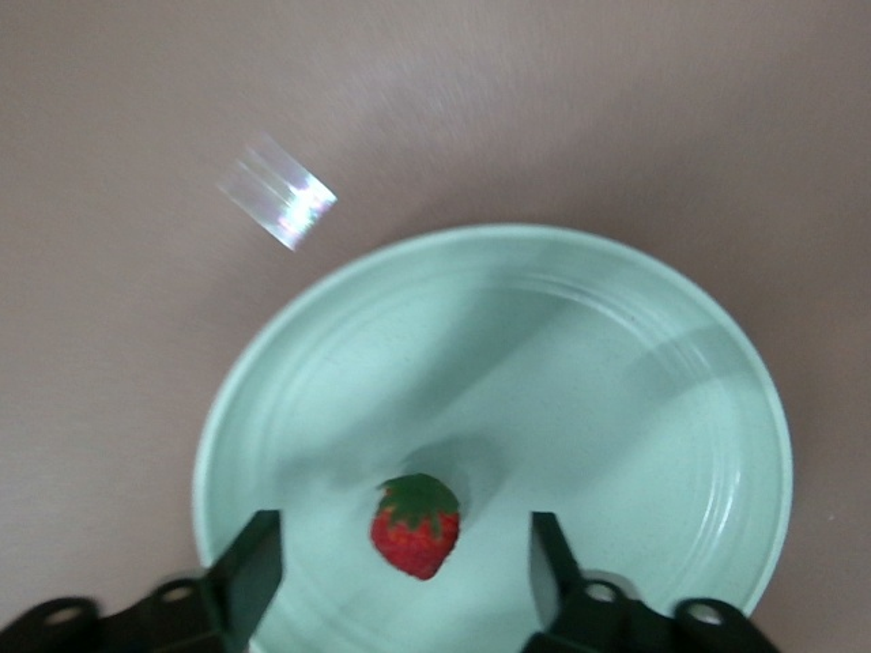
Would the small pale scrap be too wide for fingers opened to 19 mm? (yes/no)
yes
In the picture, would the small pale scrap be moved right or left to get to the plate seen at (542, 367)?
right
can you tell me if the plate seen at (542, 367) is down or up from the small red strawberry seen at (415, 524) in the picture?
up
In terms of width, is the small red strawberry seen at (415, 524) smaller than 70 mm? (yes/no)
yes
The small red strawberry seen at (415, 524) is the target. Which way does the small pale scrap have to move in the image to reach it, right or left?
right
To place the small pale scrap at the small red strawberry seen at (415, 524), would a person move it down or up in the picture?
down
